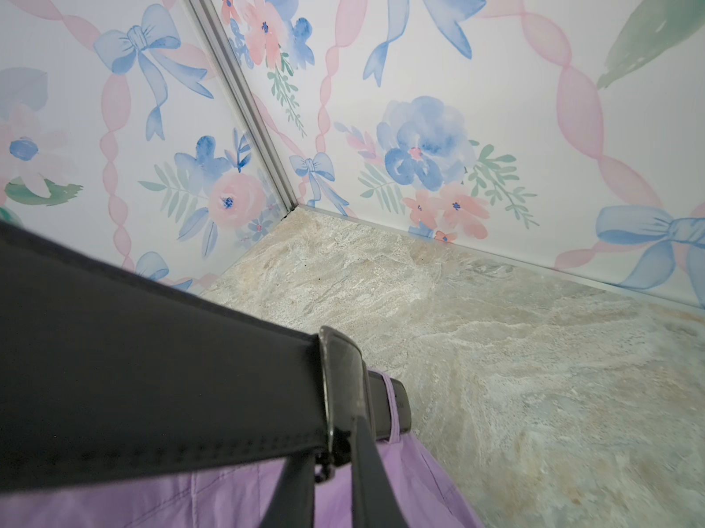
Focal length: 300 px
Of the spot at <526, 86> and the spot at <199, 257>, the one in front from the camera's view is the spot at <526, 86>.
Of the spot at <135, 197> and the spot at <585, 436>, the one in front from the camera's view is the spot at <585, 436>.
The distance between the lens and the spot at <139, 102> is 50.4 cm.
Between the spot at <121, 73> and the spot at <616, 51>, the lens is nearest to the spot at <616, 51>.
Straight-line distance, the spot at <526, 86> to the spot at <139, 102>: 59.5 cm.
